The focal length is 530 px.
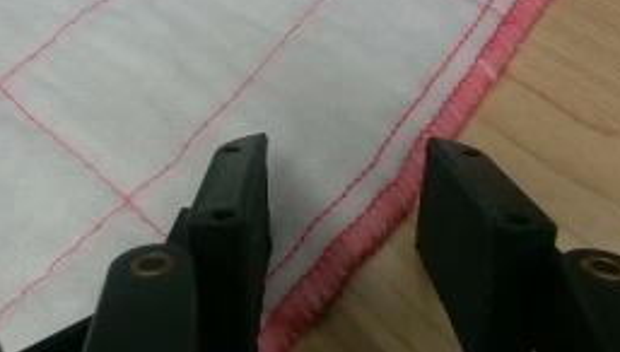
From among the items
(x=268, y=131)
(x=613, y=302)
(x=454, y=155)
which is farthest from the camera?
(x=268, y=131)

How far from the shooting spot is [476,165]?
0.08m

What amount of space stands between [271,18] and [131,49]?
0.04 m

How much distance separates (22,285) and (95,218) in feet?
0.06

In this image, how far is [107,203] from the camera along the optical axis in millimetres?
115

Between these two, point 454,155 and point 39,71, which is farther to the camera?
point 39,71

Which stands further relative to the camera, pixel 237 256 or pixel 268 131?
pixel 268 131

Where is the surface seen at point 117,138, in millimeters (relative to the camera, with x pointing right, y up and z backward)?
(-45, 9, -122)

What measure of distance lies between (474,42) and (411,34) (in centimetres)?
1.6

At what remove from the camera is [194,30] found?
13.6 cm

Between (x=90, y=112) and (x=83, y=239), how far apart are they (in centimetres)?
3.3

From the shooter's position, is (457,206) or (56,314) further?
(56,314)

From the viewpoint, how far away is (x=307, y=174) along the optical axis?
0.12 metres

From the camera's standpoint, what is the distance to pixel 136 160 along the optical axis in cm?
11.9

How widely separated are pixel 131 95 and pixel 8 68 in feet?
0.11

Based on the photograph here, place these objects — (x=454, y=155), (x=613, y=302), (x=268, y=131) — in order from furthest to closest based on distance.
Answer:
(x=268, y=131)
(x=454, y=155)
(x=613, y=302)

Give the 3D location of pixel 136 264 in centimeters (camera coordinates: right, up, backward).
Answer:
(-2.3, -1.1, -6.8)

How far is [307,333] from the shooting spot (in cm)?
10.4

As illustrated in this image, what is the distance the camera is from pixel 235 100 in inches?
4.98

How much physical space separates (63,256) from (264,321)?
45mm

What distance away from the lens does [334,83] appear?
0.423ft

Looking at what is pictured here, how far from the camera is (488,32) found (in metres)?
0.14

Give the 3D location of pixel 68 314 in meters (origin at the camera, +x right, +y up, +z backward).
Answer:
(-0.048, -0.028, -0.104)
